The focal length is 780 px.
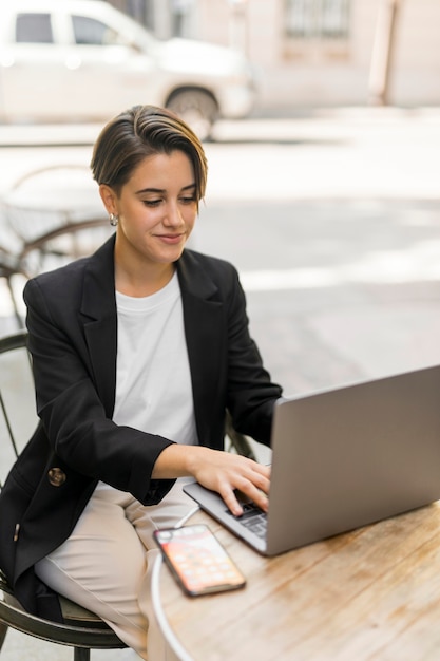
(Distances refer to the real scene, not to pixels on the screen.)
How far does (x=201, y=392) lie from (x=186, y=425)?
0.25 feet

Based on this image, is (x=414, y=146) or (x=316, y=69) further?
(x=316, y=69)

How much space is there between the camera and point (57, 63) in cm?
942

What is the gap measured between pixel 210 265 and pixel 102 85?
8.48 meters

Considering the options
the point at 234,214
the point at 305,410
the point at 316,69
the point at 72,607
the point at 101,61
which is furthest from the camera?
the point at 316,69

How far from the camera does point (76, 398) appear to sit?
57.3 inches

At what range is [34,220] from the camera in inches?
167

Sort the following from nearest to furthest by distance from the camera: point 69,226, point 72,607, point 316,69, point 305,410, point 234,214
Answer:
1. point 305,410
2. point 72,607
3. point 69,226
4. point 234,214
5. point 316,69

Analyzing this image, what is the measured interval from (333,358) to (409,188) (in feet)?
14.3

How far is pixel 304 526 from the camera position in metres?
1.12

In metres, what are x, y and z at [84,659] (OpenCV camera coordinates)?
(-0.28, 0.69, 1.64)

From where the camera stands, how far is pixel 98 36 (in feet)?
31.1

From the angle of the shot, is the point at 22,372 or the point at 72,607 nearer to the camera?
the point at 72,607

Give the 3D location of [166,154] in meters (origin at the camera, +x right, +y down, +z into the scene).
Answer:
(-0.10, -0.33, 1.49)

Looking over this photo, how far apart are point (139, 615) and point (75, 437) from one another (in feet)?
1.09

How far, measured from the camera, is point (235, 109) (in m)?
10.2

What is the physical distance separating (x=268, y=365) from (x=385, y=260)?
2048mm

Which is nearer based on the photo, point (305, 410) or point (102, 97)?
point (305, 410)

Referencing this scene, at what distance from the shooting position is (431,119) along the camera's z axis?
1382 centimetres

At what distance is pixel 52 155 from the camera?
359 inches

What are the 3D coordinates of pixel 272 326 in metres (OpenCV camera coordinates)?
(0.29, -0.02, 4.28)

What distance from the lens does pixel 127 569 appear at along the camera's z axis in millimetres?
1432

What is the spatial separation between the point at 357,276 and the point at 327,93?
11.9 metres
